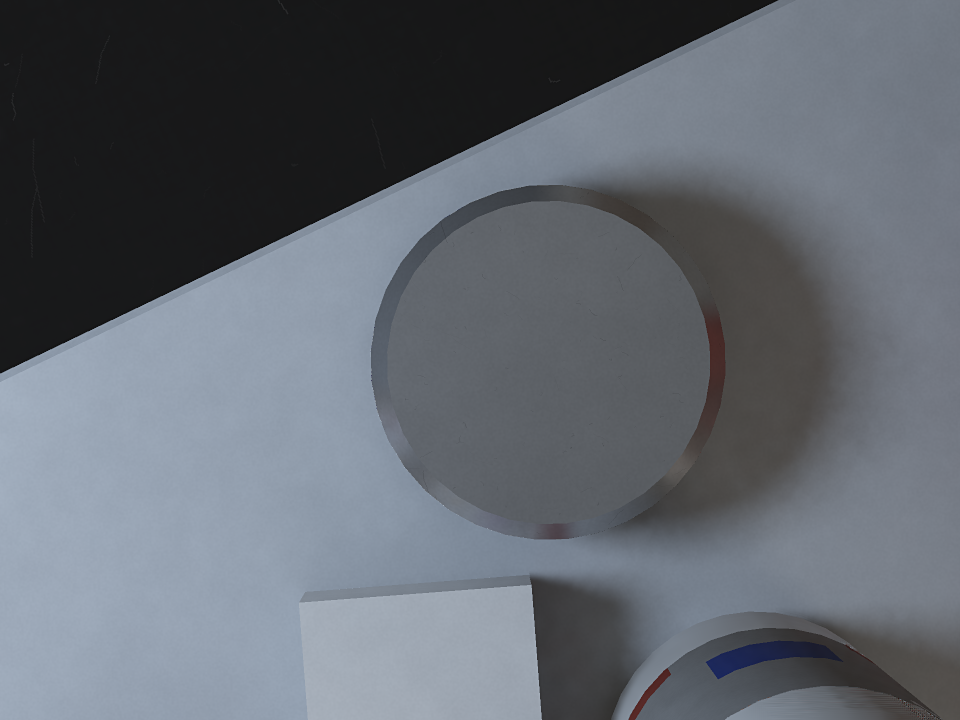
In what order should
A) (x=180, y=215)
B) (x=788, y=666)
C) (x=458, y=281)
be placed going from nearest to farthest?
(x=788, y=666) → (x=458, y=281) → (x=180, y=215)

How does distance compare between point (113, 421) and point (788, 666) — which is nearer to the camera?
point (788, 666)

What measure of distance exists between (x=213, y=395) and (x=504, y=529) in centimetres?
8.5

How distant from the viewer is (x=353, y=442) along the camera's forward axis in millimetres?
720

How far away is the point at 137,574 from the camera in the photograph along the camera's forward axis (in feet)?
2.36

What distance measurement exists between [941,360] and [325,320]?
154mm

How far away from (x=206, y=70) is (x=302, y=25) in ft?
0.20

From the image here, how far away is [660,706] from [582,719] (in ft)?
0.26

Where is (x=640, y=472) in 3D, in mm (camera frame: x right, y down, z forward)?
(38, 27, 685)

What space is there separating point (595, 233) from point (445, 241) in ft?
0.12

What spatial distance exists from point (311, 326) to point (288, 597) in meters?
0.07

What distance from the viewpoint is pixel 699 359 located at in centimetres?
68.5

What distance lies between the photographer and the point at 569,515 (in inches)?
26.99

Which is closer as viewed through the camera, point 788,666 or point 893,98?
point 788,666

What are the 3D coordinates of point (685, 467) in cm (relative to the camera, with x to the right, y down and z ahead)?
(4.9, 2.6, 68.8)

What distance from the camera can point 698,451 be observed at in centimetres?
68.9

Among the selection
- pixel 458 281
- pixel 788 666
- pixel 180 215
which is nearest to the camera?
pixel 788 666

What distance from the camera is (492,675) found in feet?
2.27

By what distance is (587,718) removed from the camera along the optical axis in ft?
2.37

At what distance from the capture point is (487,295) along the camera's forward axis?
2.247 ft

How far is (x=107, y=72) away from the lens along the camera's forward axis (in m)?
1.64

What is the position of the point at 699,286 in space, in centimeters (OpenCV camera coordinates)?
(5.2, -1.8, 68.7)

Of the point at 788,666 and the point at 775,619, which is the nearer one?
the point at 788,666
